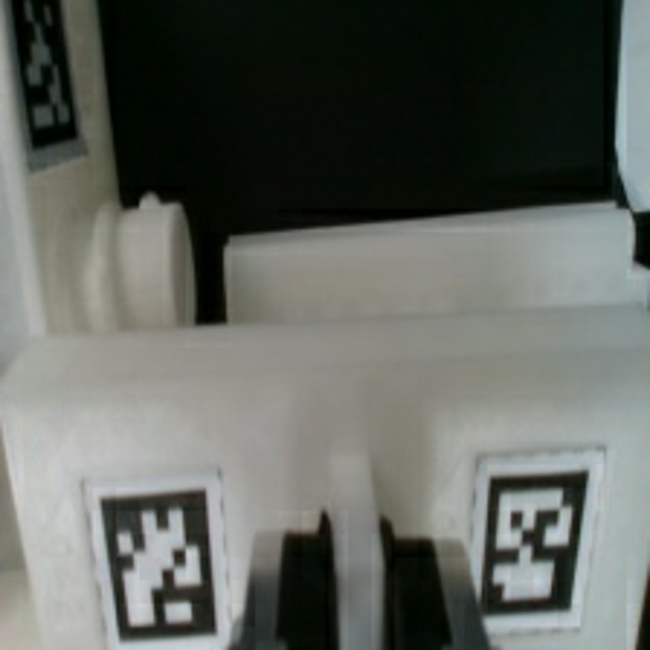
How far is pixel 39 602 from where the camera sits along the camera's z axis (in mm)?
81

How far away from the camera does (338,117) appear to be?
0.137 meters

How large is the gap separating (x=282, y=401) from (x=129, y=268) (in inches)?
1.96

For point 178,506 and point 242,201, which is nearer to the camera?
point 178,506

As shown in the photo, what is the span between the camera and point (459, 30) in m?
0.134

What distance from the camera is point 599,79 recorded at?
0.450ft

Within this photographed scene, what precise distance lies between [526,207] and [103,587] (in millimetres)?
127

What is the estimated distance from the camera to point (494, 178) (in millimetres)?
141

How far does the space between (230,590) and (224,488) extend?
1.2 cm

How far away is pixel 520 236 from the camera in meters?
0.132

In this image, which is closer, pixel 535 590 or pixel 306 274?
pixel 535 590

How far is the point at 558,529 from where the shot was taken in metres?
0.081

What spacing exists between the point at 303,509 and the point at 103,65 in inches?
3.90

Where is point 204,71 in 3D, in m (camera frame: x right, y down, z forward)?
(-0.036, -0.041, 0.133)

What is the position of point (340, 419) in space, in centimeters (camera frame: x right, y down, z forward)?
(0.2, 0.9, 7.6)

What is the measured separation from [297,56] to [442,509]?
8.7 centimetres

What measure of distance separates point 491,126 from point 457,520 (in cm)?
8.3

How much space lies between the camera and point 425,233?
13.2 cm

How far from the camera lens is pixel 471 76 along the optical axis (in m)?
0.136

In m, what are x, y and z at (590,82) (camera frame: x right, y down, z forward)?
(0.078, -0.040, 0.137)

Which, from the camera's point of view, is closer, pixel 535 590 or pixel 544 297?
pixel 535 590
